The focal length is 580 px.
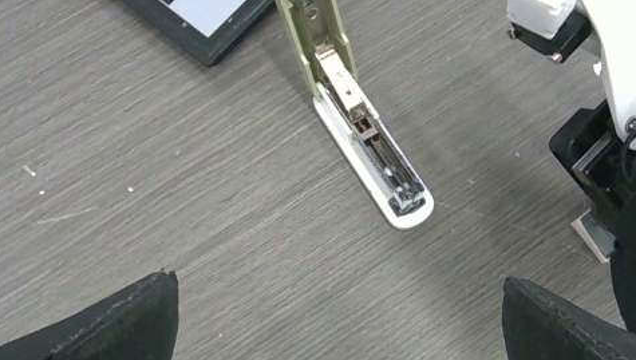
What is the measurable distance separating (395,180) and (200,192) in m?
0.120

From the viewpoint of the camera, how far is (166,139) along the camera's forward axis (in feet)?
1.219

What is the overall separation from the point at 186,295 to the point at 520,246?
198 millimetres

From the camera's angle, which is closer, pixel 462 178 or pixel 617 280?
pixel 617 280

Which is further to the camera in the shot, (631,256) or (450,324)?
(450,324)

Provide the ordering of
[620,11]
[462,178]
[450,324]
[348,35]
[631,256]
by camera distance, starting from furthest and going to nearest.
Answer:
[348,35] > [462,178] > [450,324] > [620,11] > [631,256]

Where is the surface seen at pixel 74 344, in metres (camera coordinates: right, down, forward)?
(-0.040, 0.027, 0.094)

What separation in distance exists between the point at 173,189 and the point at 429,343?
0.179 meters

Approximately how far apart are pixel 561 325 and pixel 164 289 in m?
0.089

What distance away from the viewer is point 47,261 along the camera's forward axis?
1.154 feet

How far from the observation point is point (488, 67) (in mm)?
372

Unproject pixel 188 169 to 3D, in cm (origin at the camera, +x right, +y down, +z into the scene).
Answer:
(-8.0, -0.6, 36.4)

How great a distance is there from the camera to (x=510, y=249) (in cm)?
33.4

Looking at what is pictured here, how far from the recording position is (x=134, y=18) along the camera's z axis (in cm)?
40.1

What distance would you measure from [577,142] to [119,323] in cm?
18.3

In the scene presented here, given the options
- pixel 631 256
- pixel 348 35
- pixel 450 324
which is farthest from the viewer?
pixel 348 35

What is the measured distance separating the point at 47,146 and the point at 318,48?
185 mm

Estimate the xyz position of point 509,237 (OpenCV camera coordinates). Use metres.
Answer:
(0.114, 0.034, 0.336)

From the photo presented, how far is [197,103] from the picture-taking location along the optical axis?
37.8 centimetres

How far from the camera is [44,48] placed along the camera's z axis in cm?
39.8

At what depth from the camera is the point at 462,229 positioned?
34.0cm

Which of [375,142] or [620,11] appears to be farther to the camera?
[375,142]

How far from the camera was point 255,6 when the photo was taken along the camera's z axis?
0.376 meters
